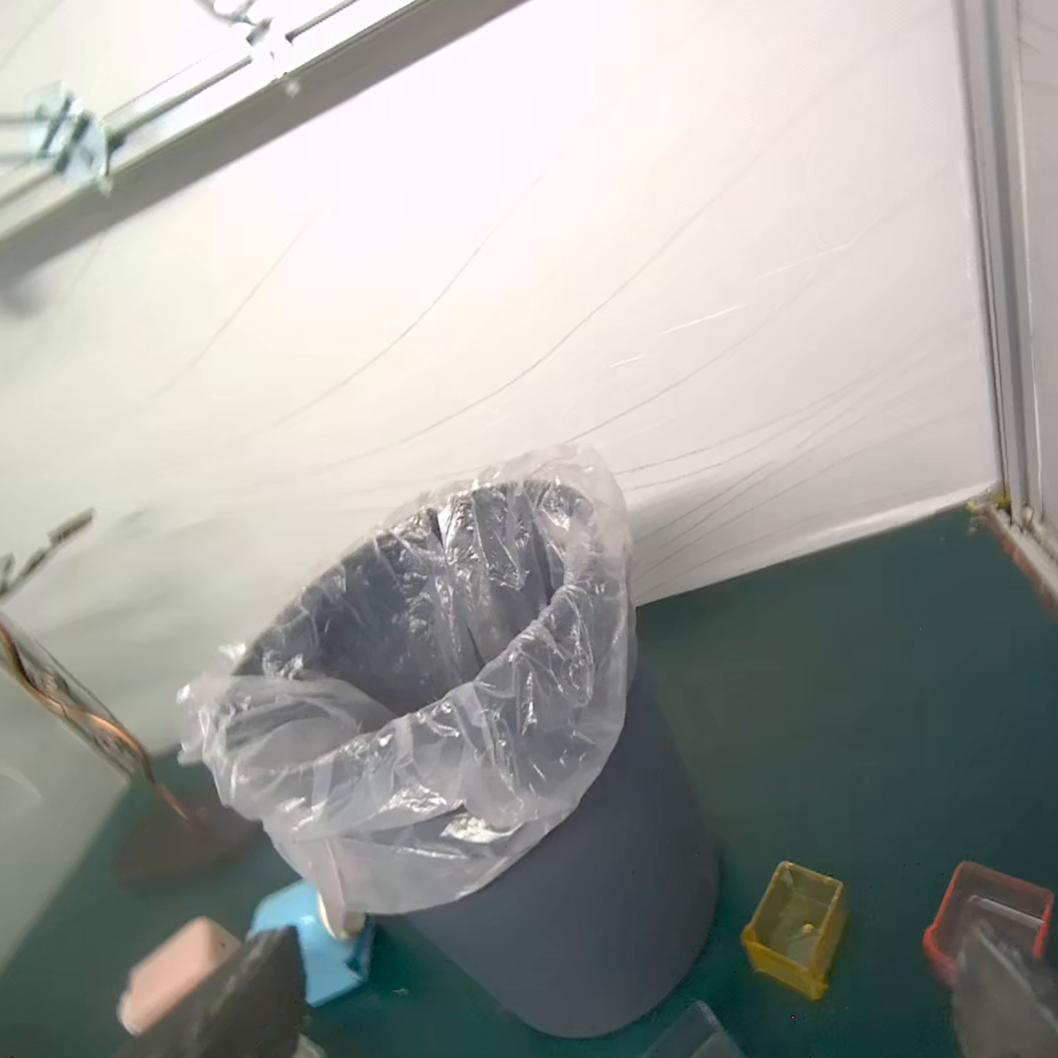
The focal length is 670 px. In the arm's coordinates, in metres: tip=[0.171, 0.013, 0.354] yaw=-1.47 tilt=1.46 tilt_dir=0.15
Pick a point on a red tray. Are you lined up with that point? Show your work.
Red tray: at (990, 911)
Spot straight below the gripper: below the picture
Offset right in the picture ≈ 0.097 m
Offset up in the picture ≈ 0.190 m
Picture right, in the arm's axes = (cos(yaw), sin(yaw)) = (cos(-1.47), sin(-1.47)) = (0.101, -0.995)
Picture up, in the arm's axes = (-sin(yaw), cos(yaw)) = (0.995, 0.101)
Move = offset right × picture right + offset up × picture up = 0.097 × (0.101, -0.995) + 0.190 × (0.995, 0.101) = (0.199, -0.077) m
Goal = tip + move = (0.171, 0.013) + (0.199, -0.077) = (0.370, -0.064) m
Distance to move = √(0.199² + (-0.077)²) = 0.213 m
Lined up (within 0.02 m)? 0.213 ≥ 0.02, so no
